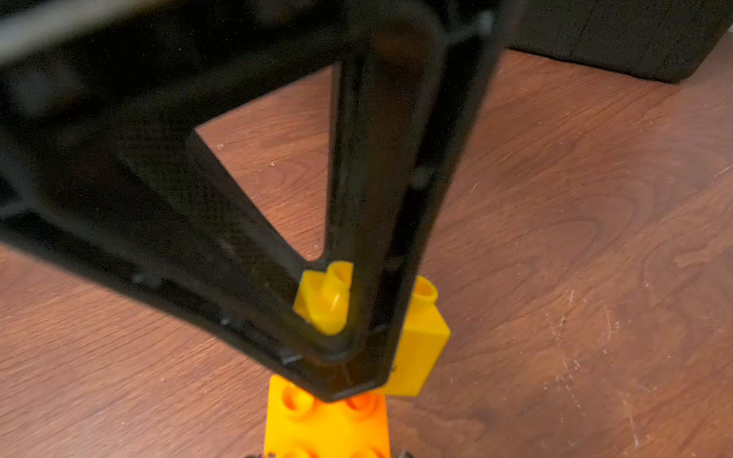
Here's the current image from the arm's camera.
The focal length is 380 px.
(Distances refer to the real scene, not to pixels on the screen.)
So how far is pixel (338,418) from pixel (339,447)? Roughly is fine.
My estimate is 6mm.

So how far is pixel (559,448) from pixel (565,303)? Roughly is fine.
My estimate is 70mm.

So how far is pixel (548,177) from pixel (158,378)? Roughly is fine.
My estimate is 256mm.

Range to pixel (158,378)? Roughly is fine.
Looks like 152mm.

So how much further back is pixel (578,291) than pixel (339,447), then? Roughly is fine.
117mm more distance.

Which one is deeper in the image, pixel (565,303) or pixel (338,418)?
Pixel (565,303) is the more distant one.

